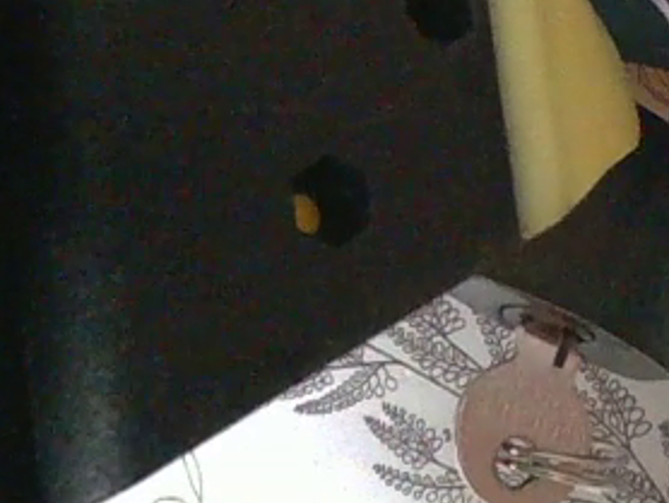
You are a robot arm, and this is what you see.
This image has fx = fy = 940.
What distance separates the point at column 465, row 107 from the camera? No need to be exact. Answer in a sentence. The estimated depth of the point at column 465, row 107 from the camera is 6 centimetres.
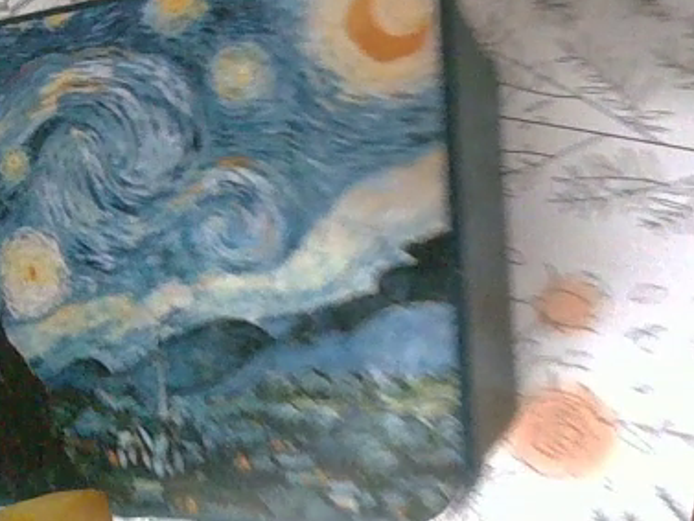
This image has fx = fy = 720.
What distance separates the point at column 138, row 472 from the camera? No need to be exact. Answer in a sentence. The estimated depth of the point at column 138, row 472 from the camera is 18 centimetres.
